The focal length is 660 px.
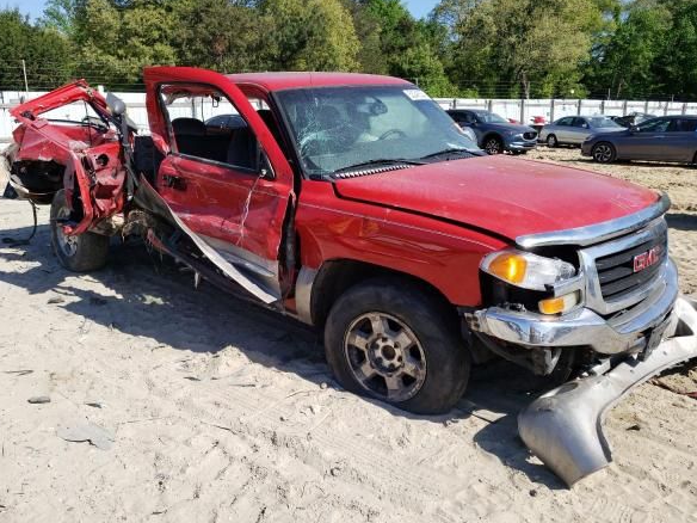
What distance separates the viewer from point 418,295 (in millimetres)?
3591

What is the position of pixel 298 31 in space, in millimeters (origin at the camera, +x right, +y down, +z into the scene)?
(-3145, -14594, 41973)

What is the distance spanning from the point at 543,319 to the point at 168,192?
3118 millimetres

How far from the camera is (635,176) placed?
625 inches

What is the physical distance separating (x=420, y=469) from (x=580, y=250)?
4.46ft

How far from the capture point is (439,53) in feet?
194

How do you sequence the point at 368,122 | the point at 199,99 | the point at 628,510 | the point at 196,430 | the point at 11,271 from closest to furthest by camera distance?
the point at 628,510, the point at 196,430, the point at 368,122, the point at 199,99, the point at 11,271

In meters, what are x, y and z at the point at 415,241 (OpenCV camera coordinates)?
(0.35, -0.10, 3.48)

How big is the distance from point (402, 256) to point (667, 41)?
63539 millimetres

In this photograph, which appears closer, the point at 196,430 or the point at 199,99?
the point at 196,430

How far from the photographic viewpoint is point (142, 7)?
135 ft

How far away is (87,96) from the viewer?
21.1 ft

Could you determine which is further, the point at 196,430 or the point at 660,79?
the point at 660,79

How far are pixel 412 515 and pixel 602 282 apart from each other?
1.49 metres

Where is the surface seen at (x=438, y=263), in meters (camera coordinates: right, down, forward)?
(0.46, 0.01, 3.41)

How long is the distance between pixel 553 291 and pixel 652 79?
6238 centimetres

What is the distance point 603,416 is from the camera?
133 inches

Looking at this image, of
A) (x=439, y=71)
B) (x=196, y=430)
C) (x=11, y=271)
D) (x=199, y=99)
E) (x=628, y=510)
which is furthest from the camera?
(x=439, y=71)

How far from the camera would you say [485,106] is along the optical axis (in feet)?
104

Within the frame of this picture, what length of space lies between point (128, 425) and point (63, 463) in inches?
17.6

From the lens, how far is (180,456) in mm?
3501

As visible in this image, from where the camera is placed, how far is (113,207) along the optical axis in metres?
5.61

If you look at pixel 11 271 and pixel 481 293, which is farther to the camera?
pixel 11 271
